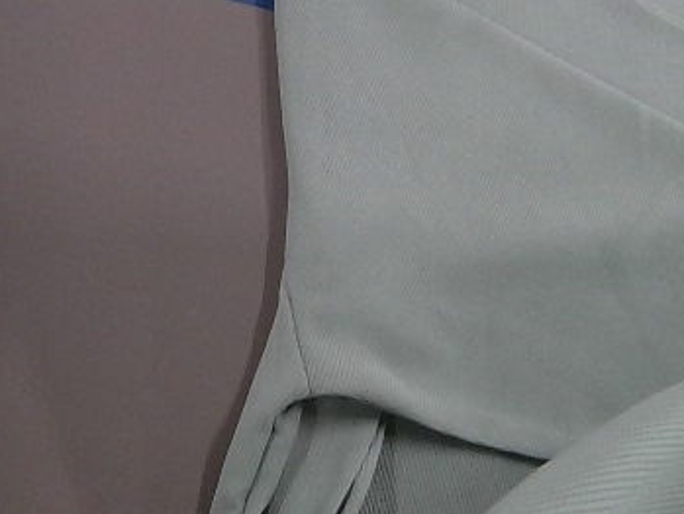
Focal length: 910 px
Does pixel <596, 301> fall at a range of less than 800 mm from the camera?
yep
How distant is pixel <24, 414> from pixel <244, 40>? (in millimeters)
around 174 mm
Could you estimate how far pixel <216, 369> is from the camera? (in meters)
around 0.365 m
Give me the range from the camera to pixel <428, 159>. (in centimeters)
around 39.3 cm
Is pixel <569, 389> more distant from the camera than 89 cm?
nope
